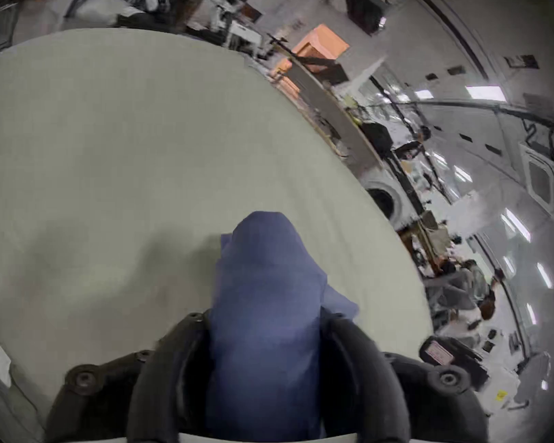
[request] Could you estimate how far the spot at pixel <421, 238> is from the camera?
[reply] ~1.41 metres
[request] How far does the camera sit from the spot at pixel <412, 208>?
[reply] ~1.32 metres
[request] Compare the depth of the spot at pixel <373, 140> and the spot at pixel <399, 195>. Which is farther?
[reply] The spot at pixel <399, 195>
